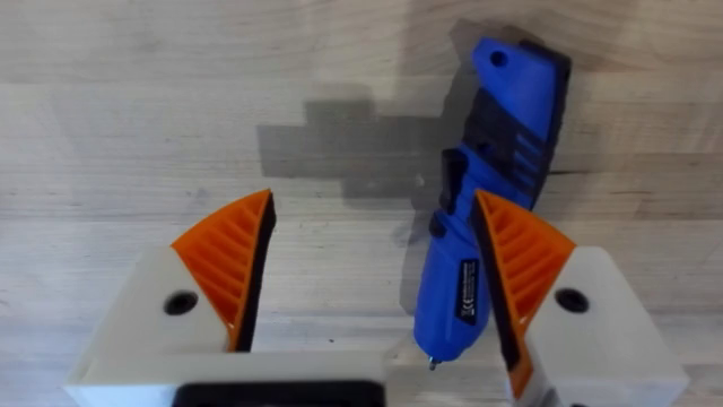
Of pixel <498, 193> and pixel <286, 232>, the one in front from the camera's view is pixel <498, 193>.
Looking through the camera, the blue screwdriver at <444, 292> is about twenty-four centimetres away.
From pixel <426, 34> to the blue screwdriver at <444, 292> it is fourteen centimetres.
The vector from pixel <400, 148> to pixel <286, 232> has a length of nine centimetres.
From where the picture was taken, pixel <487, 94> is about nineteen centimetres away.
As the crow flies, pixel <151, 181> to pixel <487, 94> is twenty centimetres.
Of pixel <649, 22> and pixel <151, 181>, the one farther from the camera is pixel <151, 181>.
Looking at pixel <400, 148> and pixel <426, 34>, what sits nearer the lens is pixel <426, 34>.
